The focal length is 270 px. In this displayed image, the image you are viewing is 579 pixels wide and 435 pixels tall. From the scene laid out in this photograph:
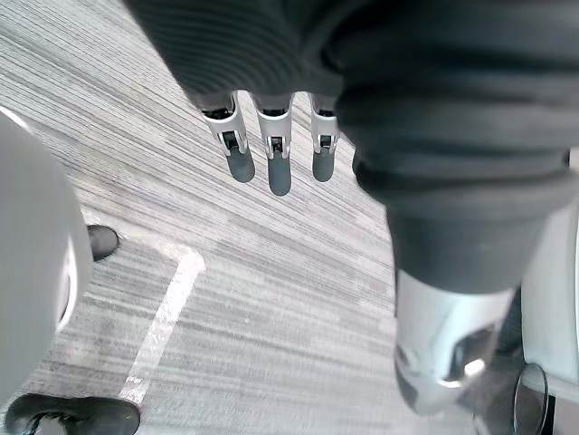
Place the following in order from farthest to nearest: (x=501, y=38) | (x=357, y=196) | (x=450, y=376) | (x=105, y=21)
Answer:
1. (x=357, y=196)
2. (x=105, y=21)
3. (x=450, y=376)
4. (x=501, y=38)

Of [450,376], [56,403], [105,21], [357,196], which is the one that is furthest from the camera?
[357,196]

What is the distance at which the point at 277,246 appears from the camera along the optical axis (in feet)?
2.006

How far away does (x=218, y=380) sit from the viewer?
524 millimetres

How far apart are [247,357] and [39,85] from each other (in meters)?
0.601

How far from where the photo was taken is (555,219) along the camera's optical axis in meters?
0.888

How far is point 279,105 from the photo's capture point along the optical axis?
0.099 m

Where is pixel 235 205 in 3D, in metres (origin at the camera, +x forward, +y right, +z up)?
(0.570, -0.131, 0.042)

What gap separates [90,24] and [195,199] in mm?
356

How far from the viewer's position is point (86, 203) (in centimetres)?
44.7

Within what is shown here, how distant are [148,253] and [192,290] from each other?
102mm

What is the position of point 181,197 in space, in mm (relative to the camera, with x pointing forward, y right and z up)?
(519, -223, 53)

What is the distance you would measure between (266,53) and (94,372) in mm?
556

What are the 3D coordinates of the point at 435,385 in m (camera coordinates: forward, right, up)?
(0.090, 0.045, -0.053)

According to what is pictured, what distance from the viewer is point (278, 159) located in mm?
157

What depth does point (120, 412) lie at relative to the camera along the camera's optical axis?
442 mm

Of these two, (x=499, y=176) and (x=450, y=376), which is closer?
(x=499, y=176)

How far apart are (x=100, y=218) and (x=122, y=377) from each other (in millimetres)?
264

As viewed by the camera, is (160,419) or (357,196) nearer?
(160,419)

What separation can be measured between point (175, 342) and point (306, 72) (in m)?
0.541

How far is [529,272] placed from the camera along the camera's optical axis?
35.54 inches

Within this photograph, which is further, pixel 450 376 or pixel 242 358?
pixel 242 358

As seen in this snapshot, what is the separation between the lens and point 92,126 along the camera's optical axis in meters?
0.466
